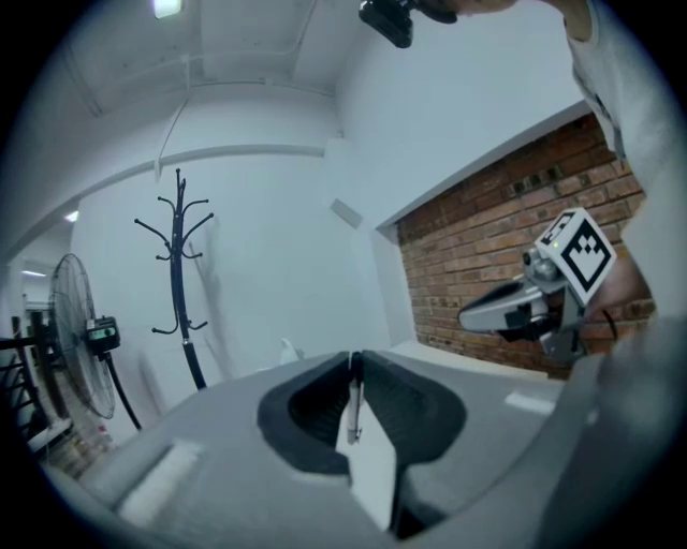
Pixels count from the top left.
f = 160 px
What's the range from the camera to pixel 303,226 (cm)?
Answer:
91.8 centimetres
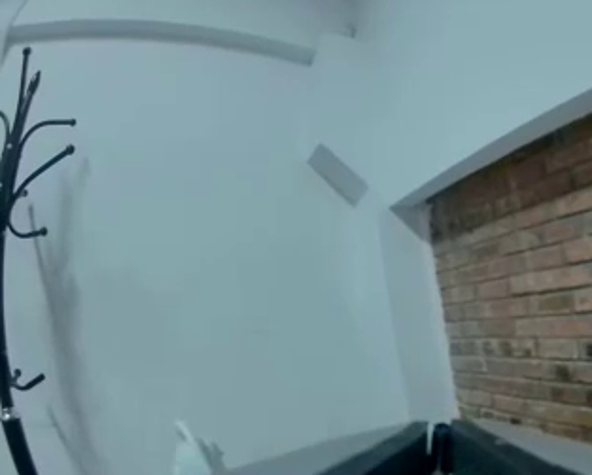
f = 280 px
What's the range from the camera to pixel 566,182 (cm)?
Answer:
43.3 centimetres
